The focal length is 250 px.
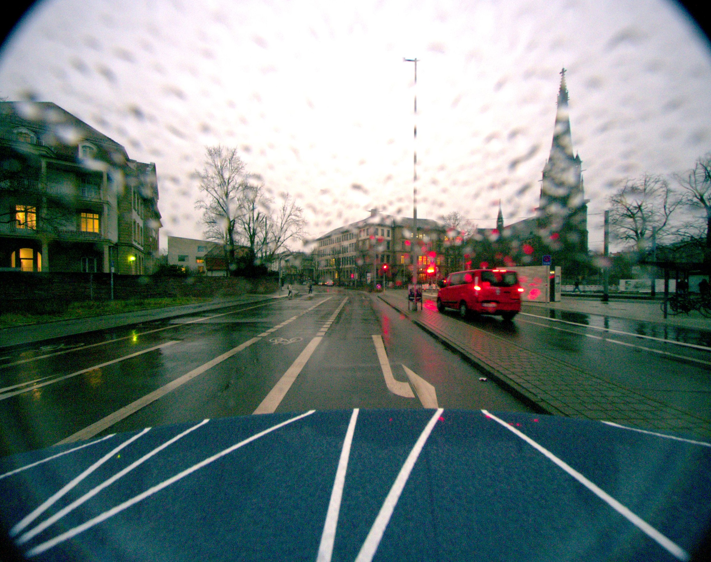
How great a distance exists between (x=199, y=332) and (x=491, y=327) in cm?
1041

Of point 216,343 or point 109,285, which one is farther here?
point 109,285

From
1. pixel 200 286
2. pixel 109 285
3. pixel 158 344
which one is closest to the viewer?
pixel 158 344

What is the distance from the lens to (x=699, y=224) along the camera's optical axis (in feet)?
118

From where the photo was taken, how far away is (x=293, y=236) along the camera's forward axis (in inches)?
1455

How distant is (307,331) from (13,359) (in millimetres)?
7184

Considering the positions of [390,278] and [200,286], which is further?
[390,278]

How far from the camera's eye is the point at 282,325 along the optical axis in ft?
33.2

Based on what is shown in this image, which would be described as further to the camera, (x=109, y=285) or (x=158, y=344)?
(x=109, y=285)

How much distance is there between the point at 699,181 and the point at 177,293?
229 ft

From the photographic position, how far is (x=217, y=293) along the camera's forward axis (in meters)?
28.5

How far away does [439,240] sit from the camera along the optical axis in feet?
235

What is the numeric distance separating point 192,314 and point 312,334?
8.98 m

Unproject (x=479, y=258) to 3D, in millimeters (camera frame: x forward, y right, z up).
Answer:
(65211, 31980, 6453)

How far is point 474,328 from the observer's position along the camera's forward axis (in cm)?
869

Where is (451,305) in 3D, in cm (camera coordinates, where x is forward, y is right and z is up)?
(1136, 429, -99)

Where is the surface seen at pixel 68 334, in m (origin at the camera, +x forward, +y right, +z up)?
(8.29, -9.58, -1.69)

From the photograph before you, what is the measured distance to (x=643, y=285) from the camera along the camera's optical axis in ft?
104

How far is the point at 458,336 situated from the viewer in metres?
6.81

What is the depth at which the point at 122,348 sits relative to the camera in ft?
22.6

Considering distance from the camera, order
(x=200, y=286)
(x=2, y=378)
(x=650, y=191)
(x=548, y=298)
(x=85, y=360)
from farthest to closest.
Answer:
(x=650, y=191)
(x=200, y=286)
(x=548, y=298)
(x=85, y=360)
(x=2, y=378)

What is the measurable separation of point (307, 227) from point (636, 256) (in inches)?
2201

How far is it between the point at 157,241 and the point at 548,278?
65609 millimetres
